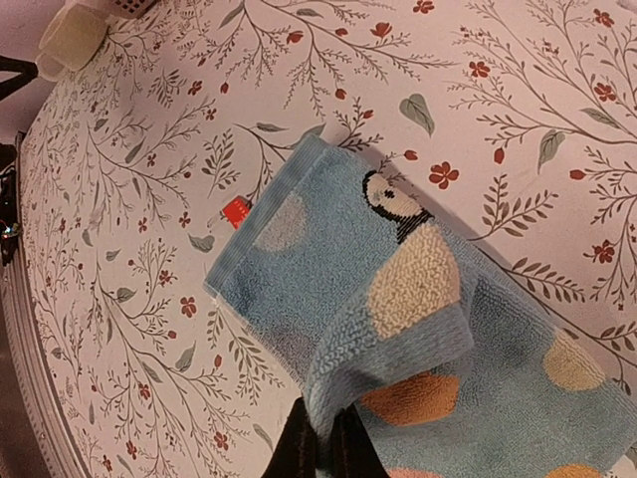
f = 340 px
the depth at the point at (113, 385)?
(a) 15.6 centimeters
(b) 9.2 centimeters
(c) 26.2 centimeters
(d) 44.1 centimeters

(c)

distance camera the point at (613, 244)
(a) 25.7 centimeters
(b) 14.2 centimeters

(b)

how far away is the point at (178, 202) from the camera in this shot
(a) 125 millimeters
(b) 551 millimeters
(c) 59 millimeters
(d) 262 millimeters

(d)

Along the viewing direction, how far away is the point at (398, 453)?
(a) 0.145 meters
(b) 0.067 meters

(a)

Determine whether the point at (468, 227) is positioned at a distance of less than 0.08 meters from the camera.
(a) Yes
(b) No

(b)

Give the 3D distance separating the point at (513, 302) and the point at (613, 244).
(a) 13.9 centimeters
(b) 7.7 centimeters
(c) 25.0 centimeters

(b)

